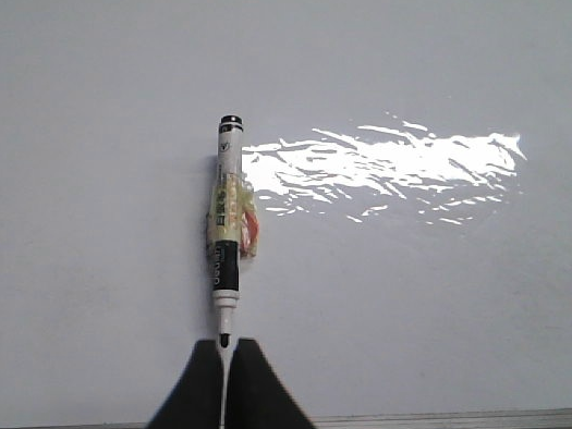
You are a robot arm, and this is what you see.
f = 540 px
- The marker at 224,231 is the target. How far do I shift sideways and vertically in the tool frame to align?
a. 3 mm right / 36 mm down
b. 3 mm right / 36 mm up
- a.
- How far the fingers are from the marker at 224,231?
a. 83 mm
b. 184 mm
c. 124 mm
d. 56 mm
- b.
